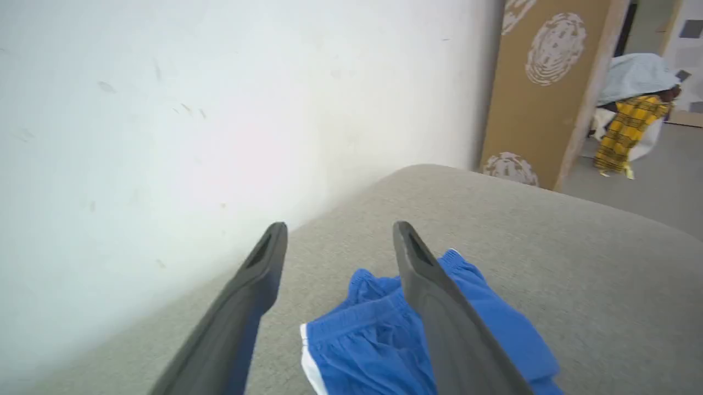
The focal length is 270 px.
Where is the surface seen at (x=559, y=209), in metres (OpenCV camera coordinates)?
(0.288, 0.028, 0.362)

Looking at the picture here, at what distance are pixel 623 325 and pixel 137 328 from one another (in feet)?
1.628

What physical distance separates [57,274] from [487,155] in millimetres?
1161

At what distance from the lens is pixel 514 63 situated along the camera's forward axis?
775mm

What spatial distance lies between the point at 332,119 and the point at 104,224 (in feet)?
1.322

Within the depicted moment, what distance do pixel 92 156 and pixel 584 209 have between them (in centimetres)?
63.6

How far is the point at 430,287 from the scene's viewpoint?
7.4 centimetres

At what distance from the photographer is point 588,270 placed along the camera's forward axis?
0.278 metres

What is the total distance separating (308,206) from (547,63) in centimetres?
71.9

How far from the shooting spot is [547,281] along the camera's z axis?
271 millimetres

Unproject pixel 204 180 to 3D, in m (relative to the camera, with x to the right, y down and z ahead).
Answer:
(-0.226, -0.013, 0.419)

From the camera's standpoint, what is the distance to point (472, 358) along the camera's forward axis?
56mm

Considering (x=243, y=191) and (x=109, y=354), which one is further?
(x=243, y=191)

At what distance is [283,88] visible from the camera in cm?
46.1

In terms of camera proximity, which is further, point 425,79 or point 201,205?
point 425,79

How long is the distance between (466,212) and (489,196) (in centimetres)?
5.7

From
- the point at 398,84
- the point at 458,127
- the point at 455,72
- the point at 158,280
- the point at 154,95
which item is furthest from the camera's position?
the point at 458,127

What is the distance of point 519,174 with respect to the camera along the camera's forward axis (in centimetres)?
93.4

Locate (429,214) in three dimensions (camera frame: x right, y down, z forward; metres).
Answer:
(0.111, 0.037, 0.380)

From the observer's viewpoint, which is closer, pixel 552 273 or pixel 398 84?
pixel 552 273

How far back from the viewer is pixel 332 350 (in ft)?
0.679

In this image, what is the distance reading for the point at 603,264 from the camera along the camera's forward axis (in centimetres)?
28.2

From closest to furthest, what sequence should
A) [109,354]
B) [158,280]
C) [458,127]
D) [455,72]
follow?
[109,354] < [158,280] < [455,72] < [458,127]
